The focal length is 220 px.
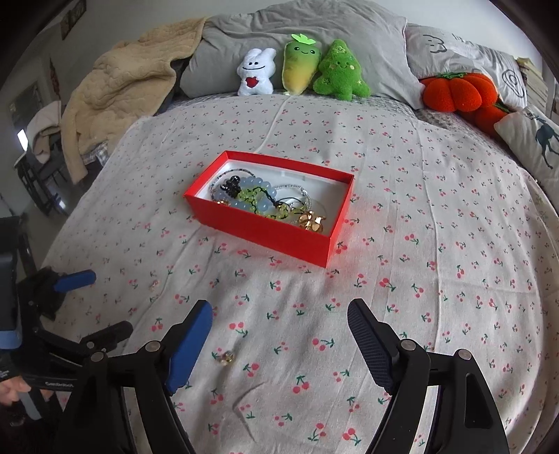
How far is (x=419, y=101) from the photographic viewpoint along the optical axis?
1.650 feet

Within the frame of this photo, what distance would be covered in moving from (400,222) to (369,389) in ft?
0.630

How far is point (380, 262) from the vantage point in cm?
21.3

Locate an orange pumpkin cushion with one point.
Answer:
(458, 93)

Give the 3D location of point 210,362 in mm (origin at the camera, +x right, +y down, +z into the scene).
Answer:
(-64, 106, 168)

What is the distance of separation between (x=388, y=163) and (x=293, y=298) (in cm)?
27.4

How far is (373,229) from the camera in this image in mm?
240

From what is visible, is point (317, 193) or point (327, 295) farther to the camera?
point (317, 193)

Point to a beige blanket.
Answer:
(119, 94)

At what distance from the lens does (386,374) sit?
0.203 feet

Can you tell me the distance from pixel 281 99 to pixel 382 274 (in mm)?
448

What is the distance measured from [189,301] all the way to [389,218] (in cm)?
25.3

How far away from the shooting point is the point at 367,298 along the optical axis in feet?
0.619

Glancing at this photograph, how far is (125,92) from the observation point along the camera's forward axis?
570 mm

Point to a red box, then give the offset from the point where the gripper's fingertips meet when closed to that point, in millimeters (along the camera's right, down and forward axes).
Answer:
(266, 232), offset (-16, -50, 87)

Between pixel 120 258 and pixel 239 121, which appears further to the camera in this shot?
pixel 239 121

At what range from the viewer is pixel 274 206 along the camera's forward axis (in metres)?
0.220

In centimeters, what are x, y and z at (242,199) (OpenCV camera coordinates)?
(-4.1, -5.0, 22.7)

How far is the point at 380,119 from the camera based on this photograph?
1.135ft

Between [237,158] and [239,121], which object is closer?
[237,158]
